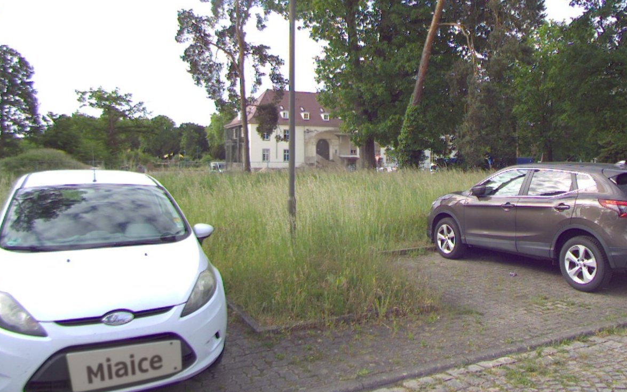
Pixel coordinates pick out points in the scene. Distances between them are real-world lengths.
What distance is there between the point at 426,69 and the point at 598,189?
26567mm

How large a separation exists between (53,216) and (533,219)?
5.74 metres

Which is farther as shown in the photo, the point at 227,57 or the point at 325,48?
the point at 227,57

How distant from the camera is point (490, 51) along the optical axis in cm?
2897

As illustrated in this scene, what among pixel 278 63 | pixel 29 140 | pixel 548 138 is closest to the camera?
pixel 278 63

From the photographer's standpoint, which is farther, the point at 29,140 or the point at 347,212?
the point at 29,140

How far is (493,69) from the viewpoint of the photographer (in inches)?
1126

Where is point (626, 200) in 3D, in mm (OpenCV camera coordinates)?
(3770, 55, 5995)

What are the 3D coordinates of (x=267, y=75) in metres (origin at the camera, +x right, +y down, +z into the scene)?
(-4.11, -10.58, 47.92)

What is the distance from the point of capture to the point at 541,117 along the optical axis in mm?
58910

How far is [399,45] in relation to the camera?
32.4 meters

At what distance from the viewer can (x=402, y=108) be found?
3426cm

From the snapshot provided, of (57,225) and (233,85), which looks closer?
(57,225)

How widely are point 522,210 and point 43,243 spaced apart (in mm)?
5868

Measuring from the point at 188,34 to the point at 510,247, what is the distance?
44.5 metres

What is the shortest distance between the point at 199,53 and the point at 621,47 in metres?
35.1

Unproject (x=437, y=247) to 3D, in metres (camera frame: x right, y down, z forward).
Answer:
(2.11, 0.84, 8.85)

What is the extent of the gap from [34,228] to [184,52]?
4422cm

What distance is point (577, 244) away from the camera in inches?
255

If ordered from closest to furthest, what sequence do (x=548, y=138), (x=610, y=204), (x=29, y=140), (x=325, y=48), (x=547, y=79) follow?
(x=610, y=204) < (x=325, y=48) < (x=547, y=79) < (x=548, y=138) < (x=29, y=140)

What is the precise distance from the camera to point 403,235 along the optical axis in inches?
386

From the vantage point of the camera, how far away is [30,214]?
5.91 meters

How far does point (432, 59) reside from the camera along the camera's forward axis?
1260 inches
